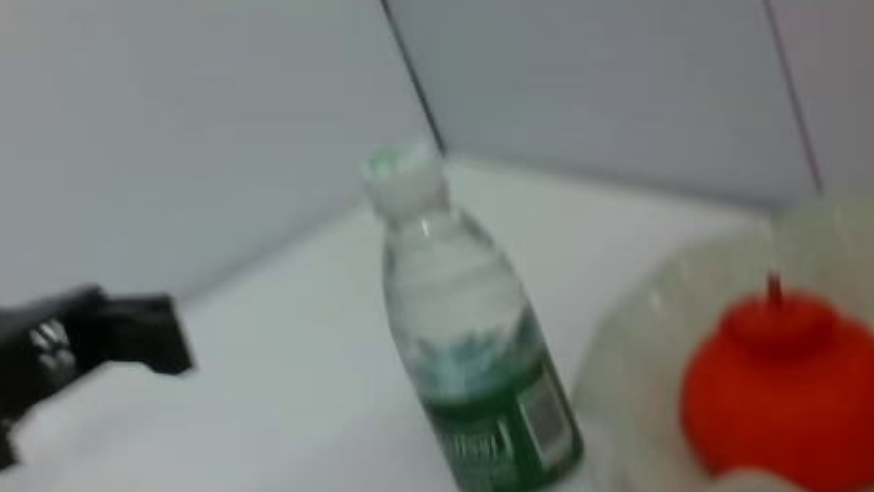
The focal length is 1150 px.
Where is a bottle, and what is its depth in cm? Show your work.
Position in the image: (484, 393)
Edge pixels: (407, 376), (538, 322)
Size in the image = sqrt((538 - 407)**2 + (376 - 322)**2) = 142 px
True size ~ 5.9 cm
Depth = focal length * true size / size in the image = 1150 * 5.9 / 142 = 47.8 cm
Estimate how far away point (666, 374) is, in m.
0.52
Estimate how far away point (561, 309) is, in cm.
68.6
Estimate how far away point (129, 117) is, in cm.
91.4
